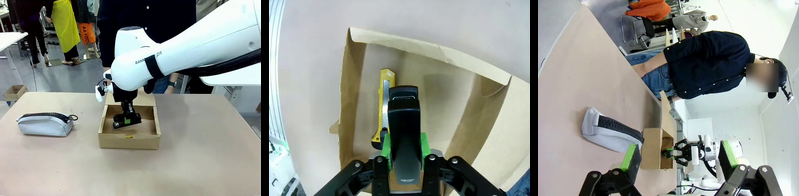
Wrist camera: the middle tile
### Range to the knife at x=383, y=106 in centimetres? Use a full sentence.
Looking through the camera, the knife at x=383, y=106 is about 23.6 cm away.

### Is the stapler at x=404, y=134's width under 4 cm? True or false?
True.

